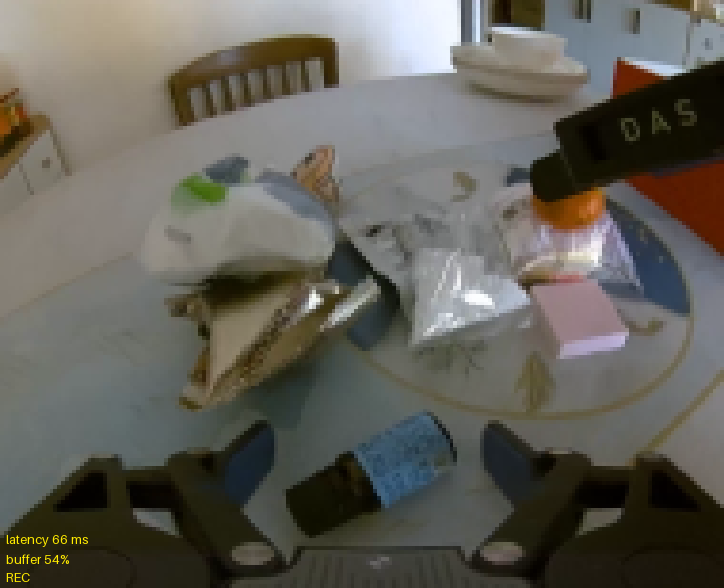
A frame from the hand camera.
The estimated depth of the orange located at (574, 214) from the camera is 20.3 cm.
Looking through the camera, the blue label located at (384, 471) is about 12.5 cm away.
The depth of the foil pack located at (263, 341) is 14.0 cm.
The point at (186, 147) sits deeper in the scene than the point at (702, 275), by 20.5 cm.
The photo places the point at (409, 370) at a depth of 18.4 cm.
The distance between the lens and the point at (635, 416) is 15.2 cm.
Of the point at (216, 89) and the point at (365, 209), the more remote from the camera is the point at (216, 89).
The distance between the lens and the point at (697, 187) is 24.9 cm.
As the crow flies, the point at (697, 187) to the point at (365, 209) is 26.8 cm.
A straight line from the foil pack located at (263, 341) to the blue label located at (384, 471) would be 5.9 cm long.
